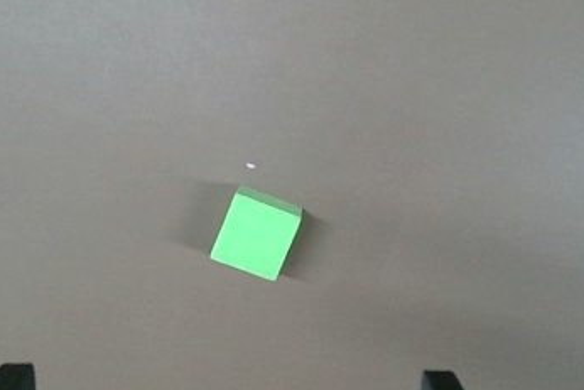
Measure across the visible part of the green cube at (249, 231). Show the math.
True span: about 5.8 cm
Edges: (225, 221), (289, 247)
Apparent span = sqrt((289 - 225)^2 + (247 - 221)^2) = 69 px
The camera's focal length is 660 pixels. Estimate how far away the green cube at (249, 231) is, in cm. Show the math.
Depth = focal length * true span / apparent span = 660 * 5.8 / 69 = 55.5 cm
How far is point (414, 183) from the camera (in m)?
0.602
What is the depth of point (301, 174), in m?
0.607
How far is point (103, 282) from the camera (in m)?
0.623
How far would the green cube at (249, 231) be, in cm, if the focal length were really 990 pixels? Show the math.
Depth = focal length * true span / apparent span = 990 * 5.8 / 69 = 83.2 cm
